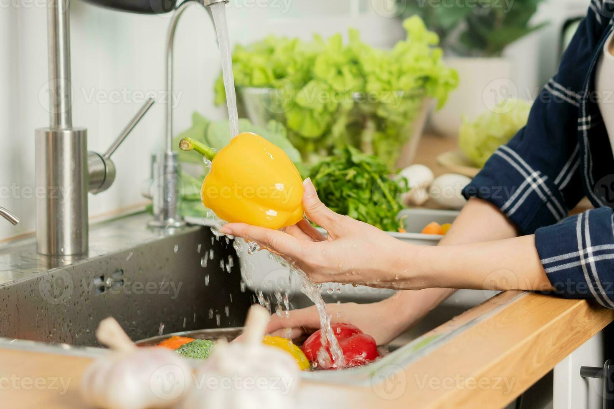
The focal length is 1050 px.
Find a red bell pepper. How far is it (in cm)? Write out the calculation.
Pixel: (347, 343)
Opposite edges: (303, 343), (377, 347)
Apparent span = √((377 − 303)² + (347 − 343)²) = 74 px
Actual span ≈ 7.4 cm
Depth = focal length × actual span / apparent span = 1050 × 7.4 / 74 = 105.0 cm
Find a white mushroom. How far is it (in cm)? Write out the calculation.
Pixel: (417, 183)
Opposite edges: (415, 205), (419, 164)
Apparent span = √((419 − 415)² + (205 − 164)²) = 41 px
Actual span ≈ 6.0 cm
Depth = focal length × actual span / apparent span = 1050 × 6.0 / 41 = 153.7 cm
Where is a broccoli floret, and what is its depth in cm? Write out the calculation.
Pixel: (196, 349)
Opposite edges: (175, 351), (215, 344)
Apparent span = √((215 − 175)² + (351 − 344)²) = 41 px
Actual span ≈ 3.8 cm
Depth = focal length × actual span / apparent span = 1050 × 3.8 / 41 = 97.3 cm
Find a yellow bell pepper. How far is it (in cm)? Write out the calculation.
Pixel: (250, 183)
Opposite edges: (180, 141), (302, 212)
Apparent span = √((302 − 180)² + (212 − 141)²) = 141 px
Actual span ≈ 13.1 cm
Depth = focal length × actual span / apparent span = 1050 × 13.1 / 141 = 97.6 cm
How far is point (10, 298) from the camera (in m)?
1.01
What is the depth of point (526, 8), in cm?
195.9
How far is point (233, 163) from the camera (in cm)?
96.9
